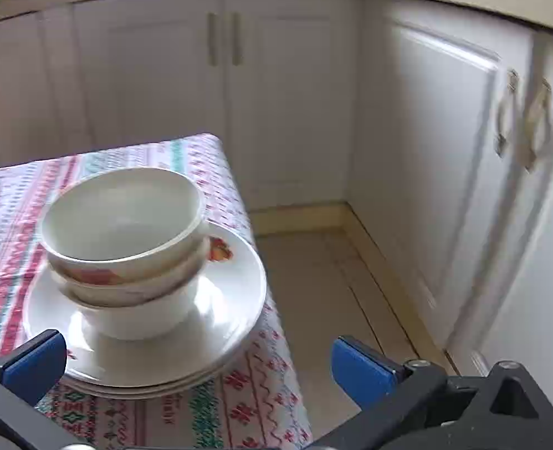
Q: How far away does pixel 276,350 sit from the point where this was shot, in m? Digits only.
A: 0.294
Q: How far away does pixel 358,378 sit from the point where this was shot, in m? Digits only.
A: 0.114
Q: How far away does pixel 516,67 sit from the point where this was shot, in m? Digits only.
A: 0.529
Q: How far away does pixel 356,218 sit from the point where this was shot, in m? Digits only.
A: 1.280
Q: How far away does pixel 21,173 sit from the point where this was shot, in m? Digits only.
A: 0.532
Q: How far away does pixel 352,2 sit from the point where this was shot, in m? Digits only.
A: 0.993
